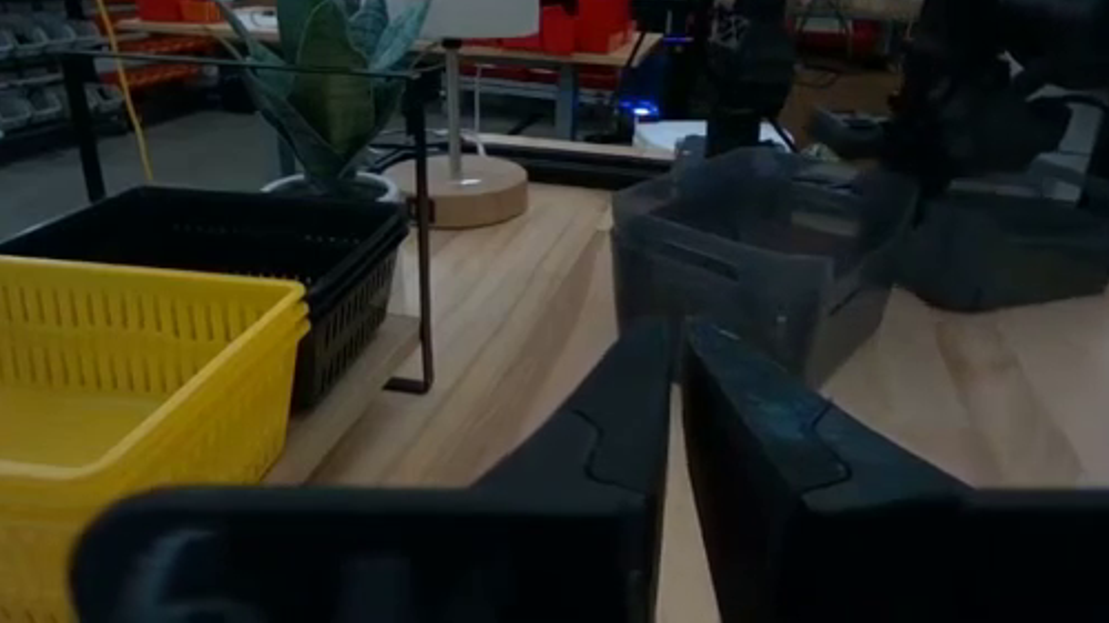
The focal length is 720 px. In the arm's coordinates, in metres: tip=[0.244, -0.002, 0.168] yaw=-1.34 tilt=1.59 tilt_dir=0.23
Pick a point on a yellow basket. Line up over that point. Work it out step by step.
Yellow basket: at (98, 375)
Where the gripper would land: below the picture
Offset right in the picture ≈ -0.213 m
Offset up in the picture ≈ 0.154 m
Picture right, in the arm's axes = (cos(yaw), sin(yaw)) = (cos(-1.34), sin(-1.34)) = (0.229, -0.973)
Picture up, in the arm's axes = (-sin(yaw), cos(yaw)) = (0.973, 0.229)
Move = offset right · picture right + offset up · picture up = -0.213 · (0.229, -0.973) + 0.154 · (0.973, 0.229) = (0.101, 0.243) m
New position = tip + move = (0.244, -0.002) + (0.101, 0.243) = (0.345, 0.241) m
Distance to move = √(0.101² + 0.243²) = 0.263 m
Lined up before moving (within 0.02 m)? 0.263 ≥ 0.02, so no
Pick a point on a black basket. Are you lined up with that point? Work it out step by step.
Black basket: at (316, 242)
Where the gripper would land: below the picture
Offset right in the picture ≈ -0.169 m
Offset up in the picture ≈ 0.266 m
Picture right, in the arm's axes = (cos(yaw), sin(yaw)) = (cos(-1.34), sin(-1.34)) = (0.229, -0.973)
Picture up, in the arm's axes = (-sin(yaw), cos(yaw)) = (0.973, 0.229)
Move = offset right · picture right + offset up · picture up = -0.169 · (0.229, -0.973) + 0.266 · (0.973, 0.229) = (0.220, 0.225) m
New position = tip + move = (0.244, -0.002) + (0.220, 0.225) = (0.464, 0.223) m
Distance to move = √(0.220² + 0.225²) = 0.315 m
Lined up (within 0.02 m)? 0.315 ≥ 0.02, so no
